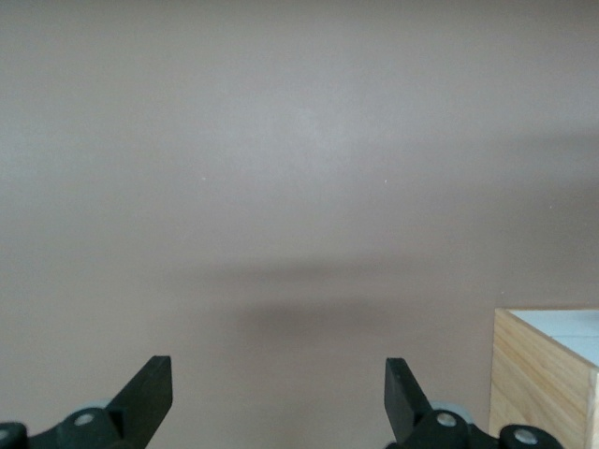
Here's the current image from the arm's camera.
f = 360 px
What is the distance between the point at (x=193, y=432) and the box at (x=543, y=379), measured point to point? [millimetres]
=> about 543 millimetres
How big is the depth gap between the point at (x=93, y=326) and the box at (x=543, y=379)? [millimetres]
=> about 122 millimetres
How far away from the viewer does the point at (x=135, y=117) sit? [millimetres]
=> about 540 millimetres
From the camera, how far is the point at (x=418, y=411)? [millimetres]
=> about 113 millimetres
